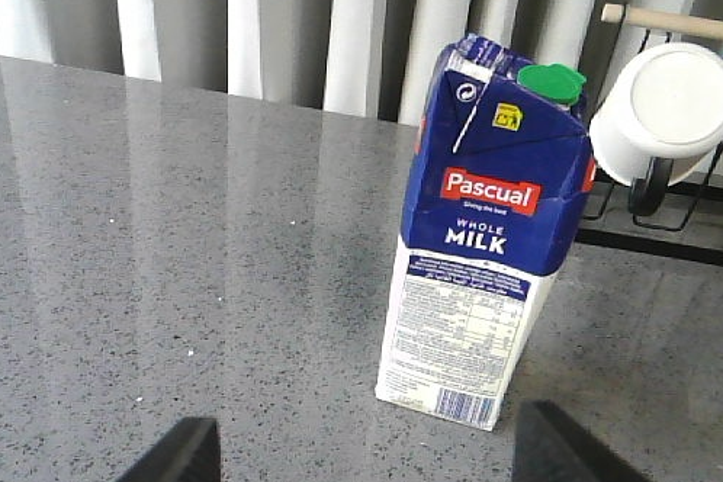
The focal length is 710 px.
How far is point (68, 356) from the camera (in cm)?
42.2
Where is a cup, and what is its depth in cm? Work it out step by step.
Position in the image: (671, 102)
Edges: (619, 74), (704, 153)
Apparent size = √((704 − 619)² + (153 − 74)²) = 116 px
Physical size ≈ 8.4 cm
Distance from the camera = focal length × physical size / apparent size = 710 × 8.4 / 116 = 51.4 cm
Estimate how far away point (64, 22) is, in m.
0.79
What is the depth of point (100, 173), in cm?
60.6
